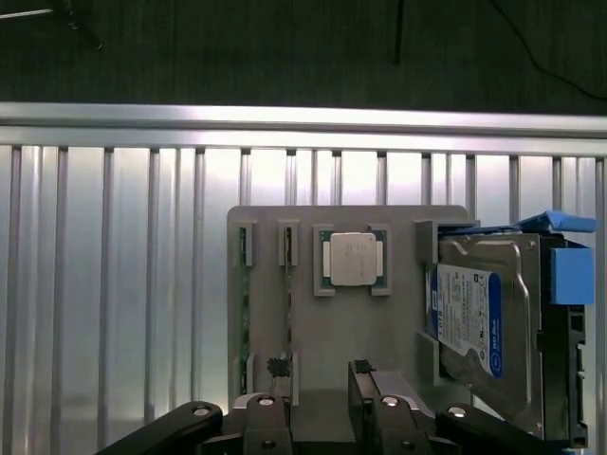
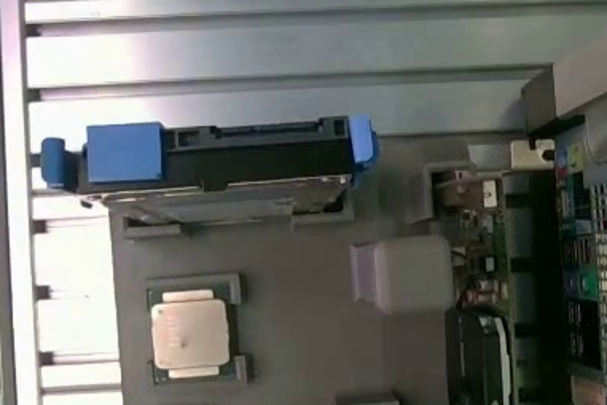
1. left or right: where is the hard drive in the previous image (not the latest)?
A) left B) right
B)
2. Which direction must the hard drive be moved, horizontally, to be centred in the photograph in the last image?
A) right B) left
A)
